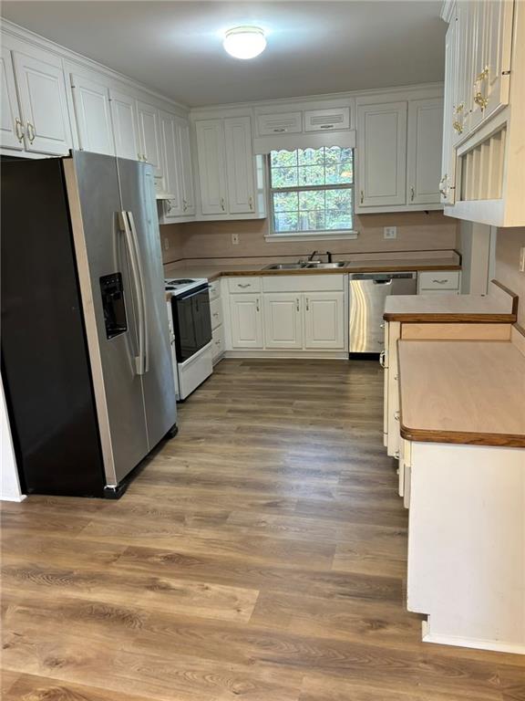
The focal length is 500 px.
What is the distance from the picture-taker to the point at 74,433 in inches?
105

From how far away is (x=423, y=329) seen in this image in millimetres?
2455

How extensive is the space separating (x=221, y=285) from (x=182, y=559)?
3.13 metres

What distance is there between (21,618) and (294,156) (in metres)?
4.50

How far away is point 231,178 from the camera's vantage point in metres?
4.91

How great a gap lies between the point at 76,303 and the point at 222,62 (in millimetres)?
2069

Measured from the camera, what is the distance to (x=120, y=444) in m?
2.73

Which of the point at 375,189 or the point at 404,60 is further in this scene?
the point at 375,189

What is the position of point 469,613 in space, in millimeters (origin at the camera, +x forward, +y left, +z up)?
(1627, -671, -851)

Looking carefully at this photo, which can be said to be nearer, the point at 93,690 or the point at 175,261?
the point at 93,690

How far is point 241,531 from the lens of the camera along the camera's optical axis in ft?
7.70

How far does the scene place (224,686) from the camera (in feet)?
5.19

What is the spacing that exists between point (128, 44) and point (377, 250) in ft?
9.63

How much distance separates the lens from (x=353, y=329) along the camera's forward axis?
4.68m

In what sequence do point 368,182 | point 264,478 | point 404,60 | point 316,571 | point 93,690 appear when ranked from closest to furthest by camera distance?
point 93,690 < point 316,571 < point 264,478 < point 404,60 < point 368,182

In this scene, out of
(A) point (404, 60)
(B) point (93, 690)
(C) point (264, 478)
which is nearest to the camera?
(B) point (93, 690)

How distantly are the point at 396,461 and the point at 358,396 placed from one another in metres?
1.08

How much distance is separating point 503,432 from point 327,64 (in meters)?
3.14

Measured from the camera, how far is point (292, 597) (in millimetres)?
1935

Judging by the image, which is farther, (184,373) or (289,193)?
(289,193)

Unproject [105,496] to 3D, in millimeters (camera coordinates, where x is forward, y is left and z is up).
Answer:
(2699, 845, -786)

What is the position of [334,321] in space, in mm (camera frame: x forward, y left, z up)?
(4711, -679, 269)

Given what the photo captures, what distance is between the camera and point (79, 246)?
7.88ft
